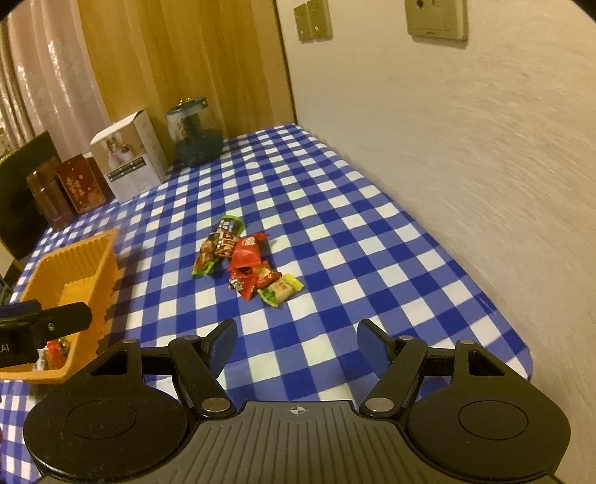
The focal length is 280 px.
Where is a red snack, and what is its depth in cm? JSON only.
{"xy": [247, 251], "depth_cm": 34.7}
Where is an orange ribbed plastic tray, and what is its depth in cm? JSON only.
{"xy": [81, 271], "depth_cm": 40.7}
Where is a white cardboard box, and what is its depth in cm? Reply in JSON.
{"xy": [127, 152], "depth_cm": 53.5}
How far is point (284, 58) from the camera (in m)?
0.627
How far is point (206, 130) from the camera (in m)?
0.600
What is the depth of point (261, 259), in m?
0.369
